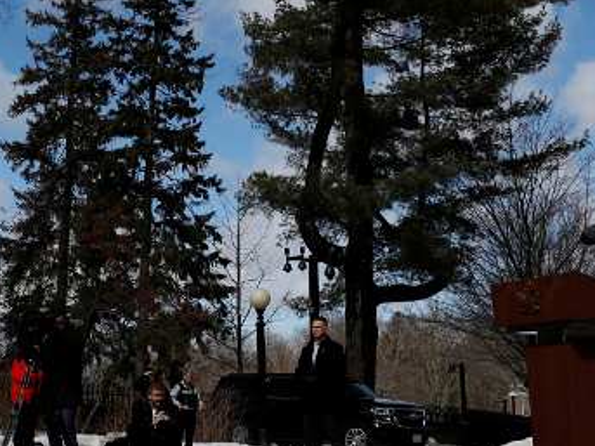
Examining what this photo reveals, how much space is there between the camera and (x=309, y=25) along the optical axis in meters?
25.8

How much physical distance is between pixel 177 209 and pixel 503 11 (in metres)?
20.4

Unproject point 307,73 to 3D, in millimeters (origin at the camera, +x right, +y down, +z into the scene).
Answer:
(257, -3580, 26122)

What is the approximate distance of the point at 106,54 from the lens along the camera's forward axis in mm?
43222

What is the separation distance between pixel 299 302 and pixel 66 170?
17.0 m

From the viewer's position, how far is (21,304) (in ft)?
136

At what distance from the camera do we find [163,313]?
37310mm

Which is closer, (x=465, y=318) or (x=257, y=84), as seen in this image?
(x=257, y=84)

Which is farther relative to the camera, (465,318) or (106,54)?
(106,54)

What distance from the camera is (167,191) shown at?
42835 millimetres

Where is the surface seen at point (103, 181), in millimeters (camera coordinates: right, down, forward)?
(-7410, -1581, 41761)

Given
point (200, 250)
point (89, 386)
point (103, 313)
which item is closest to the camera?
point (89, 386)

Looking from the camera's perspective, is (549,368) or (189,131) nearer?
(549,368)

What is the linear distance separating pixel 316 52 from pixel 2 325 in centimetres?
2216

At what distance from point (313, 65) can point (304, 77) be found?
0.39 metres

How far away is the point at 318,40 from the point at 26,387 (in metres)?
15.3

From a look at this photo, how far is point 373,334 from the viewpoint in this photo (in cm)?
2660

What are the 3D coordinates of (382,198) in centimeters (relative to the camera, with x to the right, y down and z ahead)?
(195, -55, 2471)

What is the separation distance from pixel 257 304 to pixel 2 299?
19167 mm

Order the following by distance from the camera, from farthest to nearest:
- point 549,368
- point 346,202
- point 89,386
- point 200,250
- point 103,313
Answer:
point 200,250, point 103,313, point 89,386, point 346,202, point 549,368

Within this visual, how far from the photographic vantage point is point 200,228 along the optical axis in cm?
4285

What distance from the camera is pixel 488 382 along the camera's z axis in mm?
71245

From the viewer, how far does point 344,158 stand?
26.5 metres
